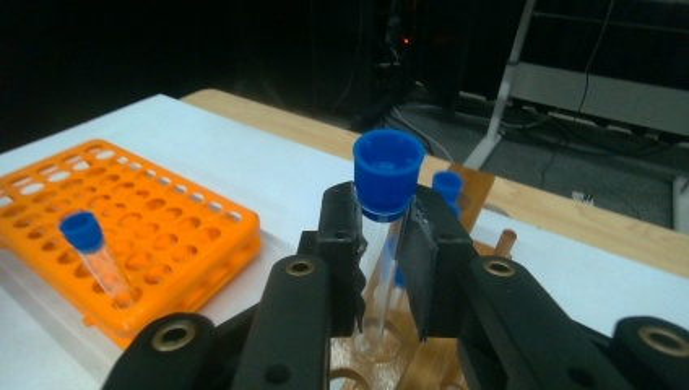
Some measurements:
Distance from camera to the spot at <384, 73>: does it exceed 30 inches? Format: JSON
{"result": true}

What's the depth to the spot at <610, 114>? In inches, please. Format: JSON
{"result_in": 54.7}

I want to know how far the spot at <631, 169> is from the camera. In inches, please. Format: JSON
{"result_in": 60.3}

How far away does the spot at <119, 85> sit from the point where this was shot? In inches, please. Format: JSON
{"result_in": 45.1}

Tell me if the spot at <398, 366> is nearer to the camera than 4 inches. Format: JSON
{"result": false}

How far into the scene is the spot at <187, 150>, counting from the camera? In inches, please. Format: JSON
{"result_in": 17.9}

Using depth, how far is the spot at <384, 73> from the spot at <610, 114>? In inches, please. Format: JSON
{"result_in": 39.0}

